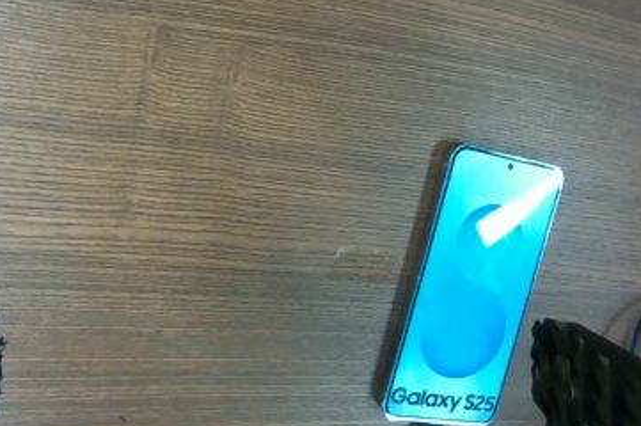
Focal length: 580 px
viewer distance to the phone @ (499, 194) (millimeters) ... 295
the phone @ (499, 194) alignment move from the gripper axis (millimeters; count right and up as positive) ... 114, -81
